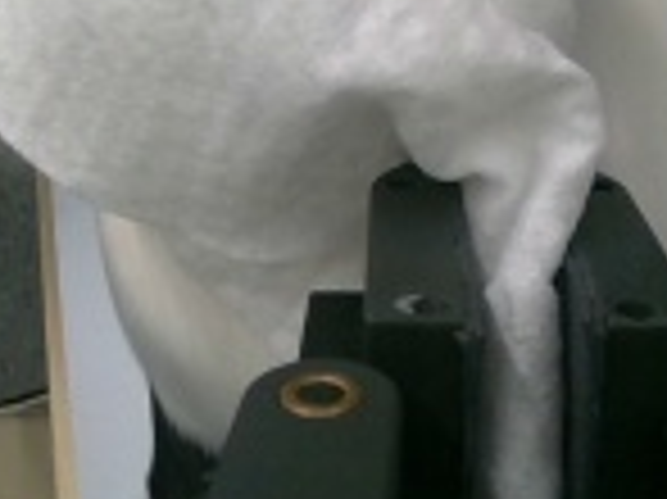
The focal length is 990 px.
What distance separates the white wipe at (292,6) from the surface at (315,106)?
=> 0.9cm
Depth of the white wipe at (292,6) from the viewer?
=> 8.8cm
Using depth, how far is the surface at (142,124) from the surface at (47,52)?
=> 1.2cm
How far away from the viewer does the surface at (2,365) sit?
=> 125.6cm
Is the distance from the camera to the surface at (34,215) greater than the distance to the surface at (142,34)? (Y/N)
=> Y
